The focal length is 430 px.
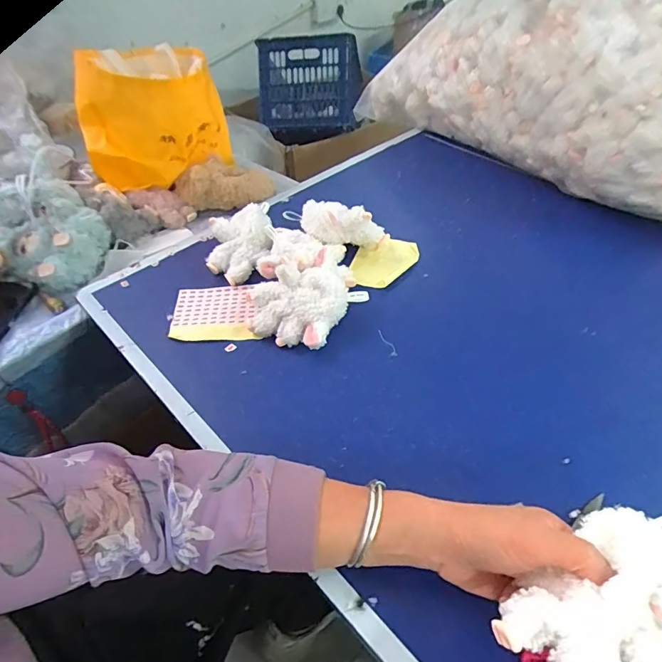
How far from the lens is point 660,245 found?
676 mm

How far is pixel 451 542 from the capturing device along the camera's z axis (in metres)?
0.315

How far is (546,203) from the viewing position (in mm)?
758

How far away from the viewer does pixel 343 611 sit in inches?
13.73

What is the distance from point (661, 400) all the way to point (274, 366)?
43.7 cm

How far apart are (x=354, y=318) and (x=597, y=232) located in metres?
0.461

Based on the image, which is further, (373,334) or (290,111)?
(290,111)

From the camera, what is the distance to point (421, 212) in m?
0.736

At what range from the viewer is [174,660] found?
444 millimetres

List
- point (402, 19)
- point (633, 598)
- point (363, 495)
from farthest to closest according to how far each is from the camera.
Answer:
point (402, 19) > point (363, 495) > point (633, 598)

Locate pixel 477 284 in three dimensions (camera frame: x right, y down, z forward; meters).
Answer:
(0.208, -0.066, 0.615)

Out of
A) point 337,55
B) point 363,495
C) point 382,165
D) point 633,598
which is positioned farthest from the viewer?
point 337,55

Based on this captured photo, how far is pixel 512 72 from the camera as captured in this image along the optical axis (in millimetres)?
727

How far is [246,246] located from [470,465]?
1.327 ft

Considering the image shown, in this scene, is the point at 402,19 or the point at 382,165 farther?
the point at 402,19

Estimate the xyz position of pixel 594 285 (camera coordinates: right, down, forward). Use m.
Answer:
(0.379, -0.065, 0.624)

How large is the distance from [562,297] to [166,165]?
2.155 feet

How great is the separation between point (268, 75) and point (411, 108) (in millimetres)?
716

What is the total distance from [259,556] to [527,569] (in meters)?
0.195

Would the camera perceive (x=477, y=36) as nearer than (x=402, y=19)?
Yes

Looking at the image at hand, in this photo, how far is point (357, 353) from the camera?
0.528m

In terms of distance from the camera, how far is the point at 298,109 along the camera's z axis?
1.496m

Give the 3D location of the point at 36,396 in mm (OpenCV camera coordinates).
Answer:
(-411, 91, 606)
